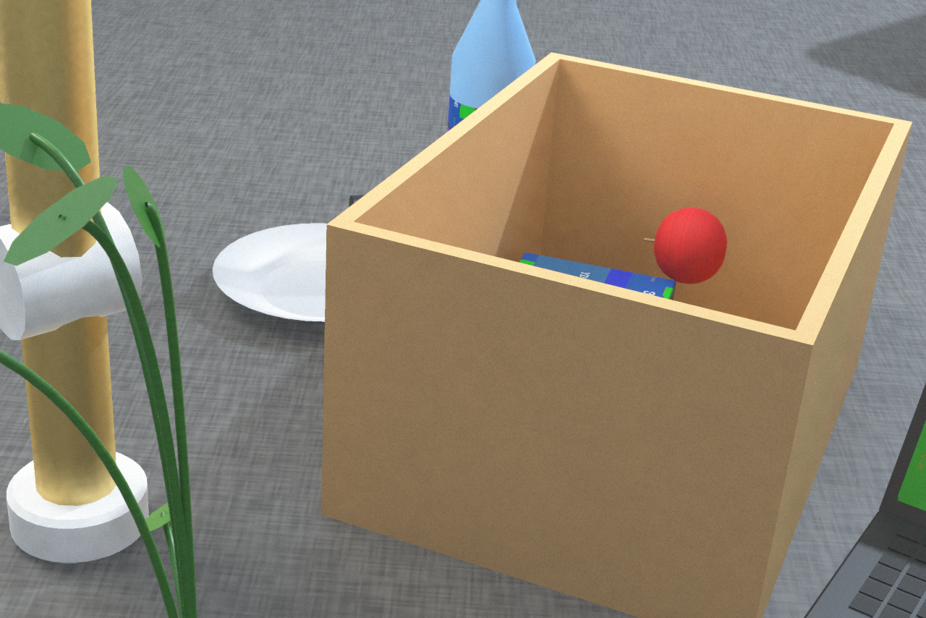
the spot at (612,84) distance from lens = 117.1 cm.
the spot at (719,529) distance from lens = 84.4 cm.
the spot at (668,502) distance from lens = 85.0 cm.
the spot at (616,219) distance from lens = 122.2 cm.
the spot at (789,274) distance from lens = 117.8 cm.
